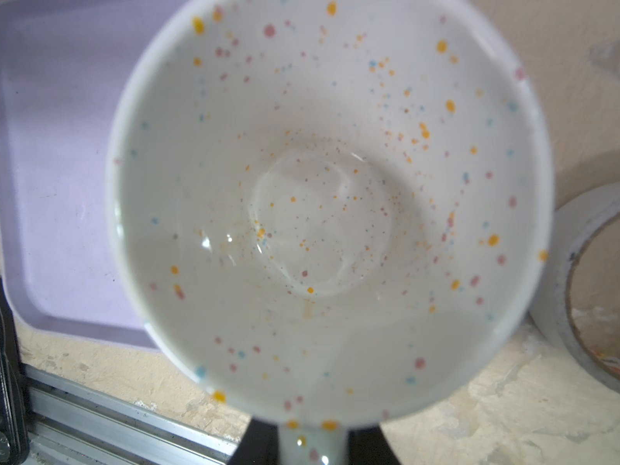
the spot at pixel (102, 99) or the spot at pixel (531, 36) in front: The spot at pixel (531, 36)
viewer distance to the spot at pixel (6, 314): 227 mm
depth to the spot at pixel (8, 227): 205 mm
nearer of the spot at pixel (51, 95) and the spot at pixel (31, 442): The spot at pixel (51, 95)
measured distance the spot at pixel (475, 401) to the spot at pixel (51, 95): 337 mm
depth of the spot at pixel (475, 401): 149 mm
